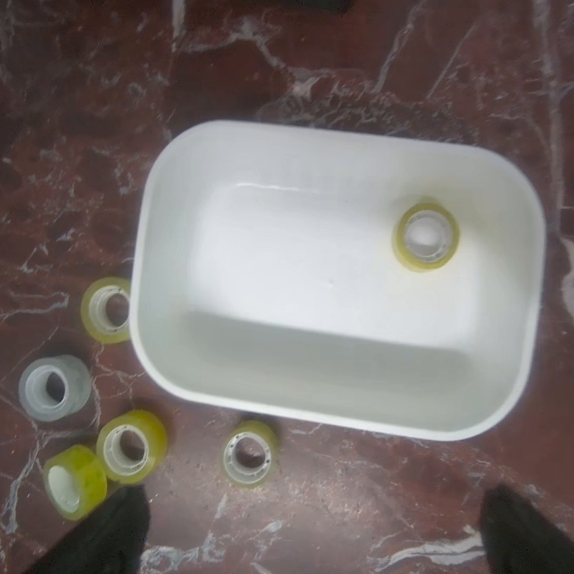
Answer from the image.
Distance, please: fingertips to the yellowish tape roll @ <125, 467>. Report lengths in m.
0.24
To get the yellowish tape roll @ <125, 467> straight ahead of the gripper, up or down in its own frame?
down
